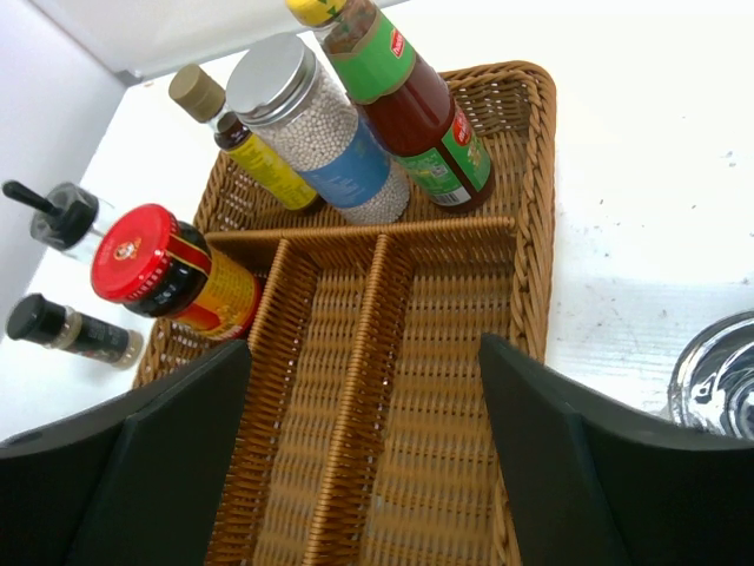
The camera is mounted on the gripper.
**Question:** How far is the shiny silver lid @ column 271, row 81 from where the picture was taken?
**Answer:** 26 centimetres.

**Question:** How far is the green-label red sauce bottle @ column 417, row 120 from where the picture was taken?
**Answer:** 26 centimetres.

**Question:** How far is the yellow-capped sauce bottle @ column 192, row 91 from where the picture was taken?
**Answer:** 29 centimetres.

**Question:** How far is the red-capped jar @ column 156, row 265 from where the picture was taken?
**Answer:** 27 centimetres.

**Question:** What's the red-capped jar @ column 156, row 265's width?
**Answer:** 6 centimetres.

